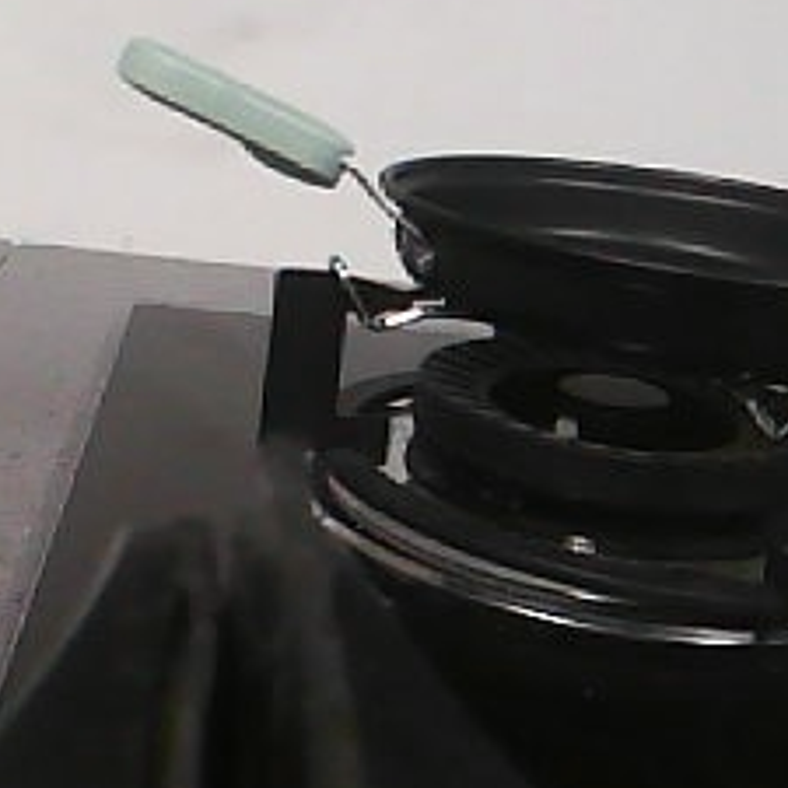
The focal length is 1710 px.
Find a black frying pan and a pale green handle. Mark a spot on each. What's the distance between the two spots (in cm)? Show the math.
Black frying pan: pixel (481, 239), depth ≈ 41.5 cm
Pale green handle: pixel (264, 124), depth ≈ 41.0 cm
Difference across the image ≈ 5.9 cm
Depth difference = 41.5 − 41.0 = 0.5 cm
Distance = √(difference across the image² + depth difference²) = √(5.9² + 0.5²) = 5.9 cm
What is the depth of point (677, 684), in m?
0.39
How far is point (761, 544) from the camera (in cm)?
42.9
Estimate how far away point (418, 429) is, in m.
0.47
